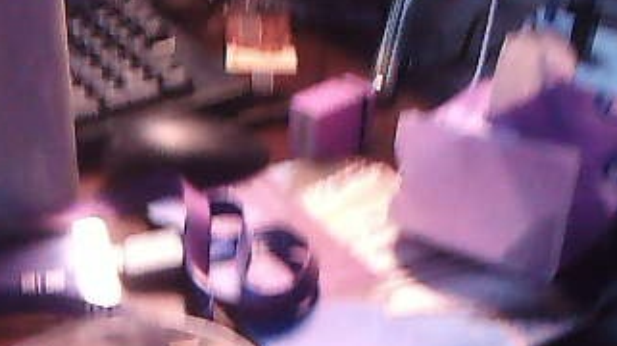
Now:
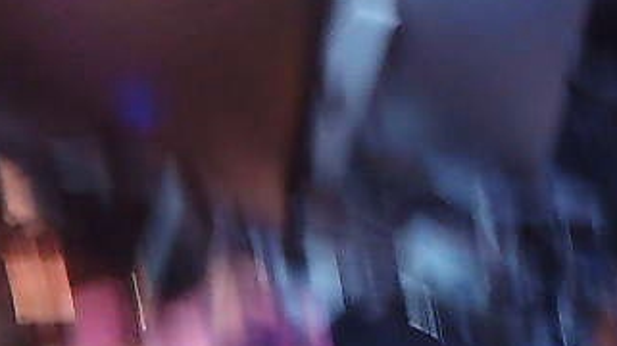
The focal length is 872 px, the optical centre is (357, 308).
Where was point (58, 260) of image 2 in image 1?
[278, 0]
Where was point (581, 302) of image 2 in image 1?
out of view
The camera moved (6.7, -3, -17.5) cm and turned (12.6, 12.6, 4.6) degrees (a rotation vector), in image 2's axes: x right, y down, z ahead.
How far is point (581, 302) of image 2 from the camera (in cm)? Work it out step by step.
In image 1: out of view, so can't triangulate
Estimated depth ≈ 92.5 cm
